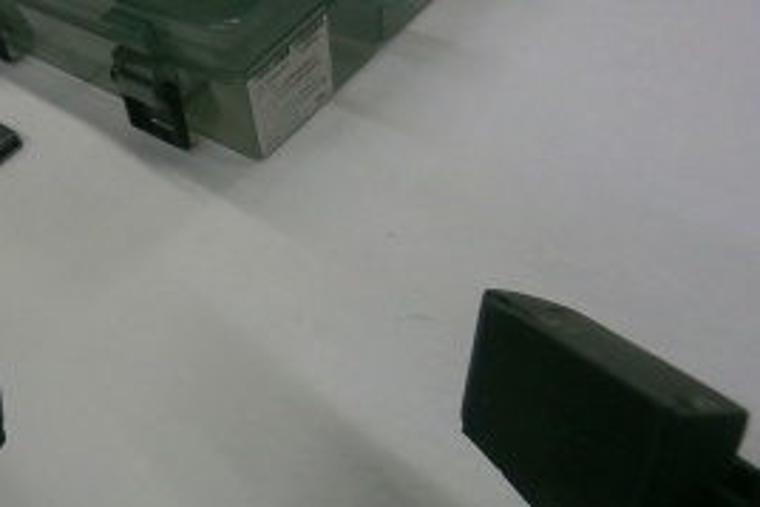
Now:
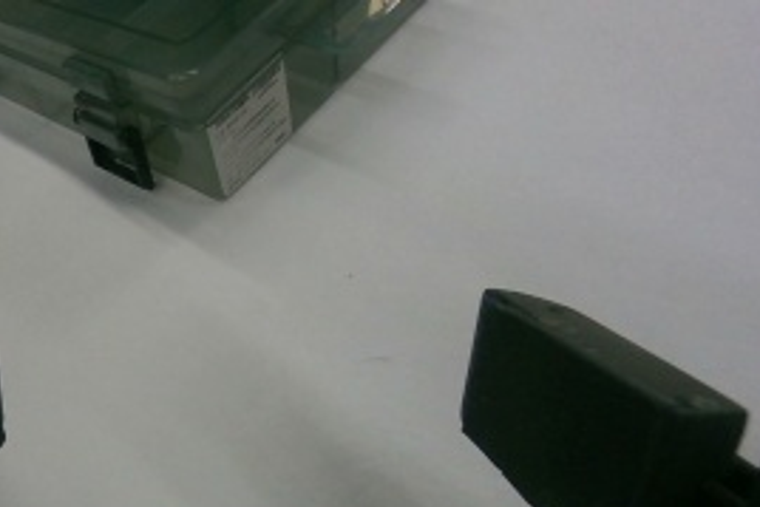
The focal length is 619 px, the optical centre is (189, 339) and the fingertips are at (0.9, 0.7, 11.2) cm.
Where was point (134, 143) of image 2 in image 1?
[172, 99]
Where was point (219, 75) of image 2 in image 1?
[261, 24]
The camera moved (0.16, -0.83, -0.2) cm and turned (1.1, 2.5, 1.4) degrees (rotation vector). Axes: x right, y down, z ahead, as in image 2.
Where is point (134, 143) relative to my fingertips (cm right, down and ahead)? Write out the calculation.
Same point in image 1: (172, 99)
Lens distortion: small
With the camera's turn undone = (172, 99) rotated by (-1.1, -2.5, -1.4) degrees = (139, 113)
Disparity in y = 113 - 143 = -30 px
Pixels from centre = 113 - 339 = -226 px
Depth = (focal length · move down - pixels from centre · move ahead) / disparity = (619 · (-0.83) - (-226) · (-0.2)) / (-30) = (-513.77 - 45.2) / (-30) = -558.97 / (-30) = 18.6 cm
Right of the camera = (x - centre x) · depth / focal length = (134 - 189) · 18.6 / 619 = -1.7 cm
Down from the camera = (y - centre y) · depth / focal length = (143 - 339) · 18.6 / 619 = -5.9 cm
Offset = (right, down, depth) - fingertips = (-1.7, -5.9, 18.6) - (0.9, 0.7, 11.2) = (-2.6, -6.6, 7.4) cm
Is that point where the fingertips would close? no
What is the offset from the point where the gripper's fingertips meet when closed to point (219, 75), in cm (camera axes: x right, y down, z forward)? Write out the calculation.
Same point in image 1: (261, 24)
Lens distortion: small
With the camera's turn undone = (261, 24) rotated by (-1.1, -2.5, -1.4) degrees = (226, 39)
Disparity in y = 39 - 75 = -36 px
Pixels from centre = 39 - 339 = -300 px
Depth = (focal length · move down - pixels from centre · move ahead) / disparity = (619 · (-0.83) - (-300) · (-0.2)) / (-36) = (-513.77 - 60) / (-36) = -573.77 / (-36) = 15.9 cm
Right of the camera = (x - centre x) · depth / focal length = (219 - 189) · 15.9 / 619 = 0.8 cm
Down from the camera = (y - centre y) · depth / focal length = (75 - 339) · 15.9 / 619 = -6.8 cm
Offset = (right, down, depth) - fingertips = (0.8, -6.8, 15.9) - (0.9, 0.7, 11.2) = (-0.1, -7.5, 4.7) cm
Is that point where the fingertips would close? no
